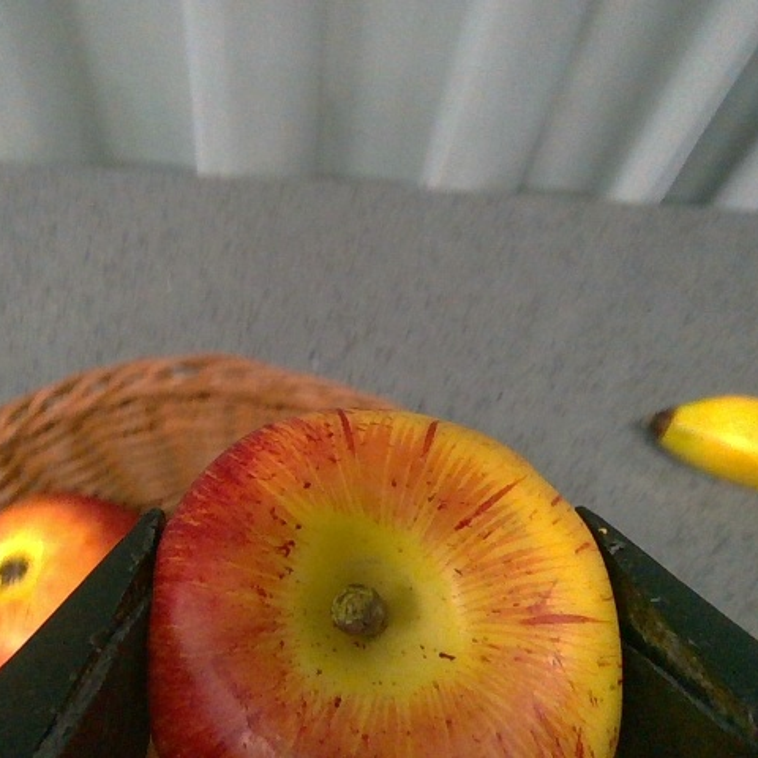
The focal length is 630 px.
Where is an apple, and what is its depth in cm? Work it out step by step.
Position in the image: (379, 588)
Edges: (155, 584), (608, 584)
Size in pixels = 608 - 155 = 453 px
Actual size ≈ 5.7 cm
Depth = focal length × actual size / size in pixels = 630 × 5.7 / 453 = 7.9 cm
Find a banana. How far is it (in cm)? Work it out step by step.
Position in the image: (747, 441)
Edges: (723, 477), (741, 397)
Size in pixels = √((741 - 723)² + (477 - 397)²) = 82 px
Actual size ≈ 3.5 cm
Depth = focal length × actual size / size in pixels = 630 × 3.5 / 82 = 26.9 cm
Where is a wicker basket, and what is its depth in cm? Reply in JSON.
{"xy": [127, 433], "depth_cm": 21.9}
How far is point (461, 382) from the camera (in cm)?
30.6
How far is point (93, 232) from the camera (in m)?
0.355
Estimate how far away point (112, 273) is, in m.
0.336
